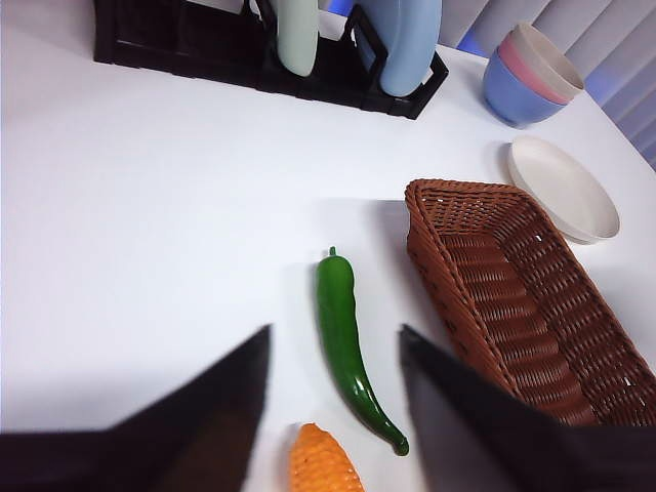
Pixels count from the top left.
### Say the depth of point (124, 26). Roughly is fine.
approx. 18 in

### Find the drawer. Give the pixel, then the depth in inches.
I can't see the drawer here.

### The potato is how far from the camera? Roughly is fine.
No potato in view, so I can't say.

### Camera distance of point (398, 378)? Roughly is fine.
approx. 15 in

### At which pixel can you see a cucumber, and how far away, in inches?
(349, 349), 14 in

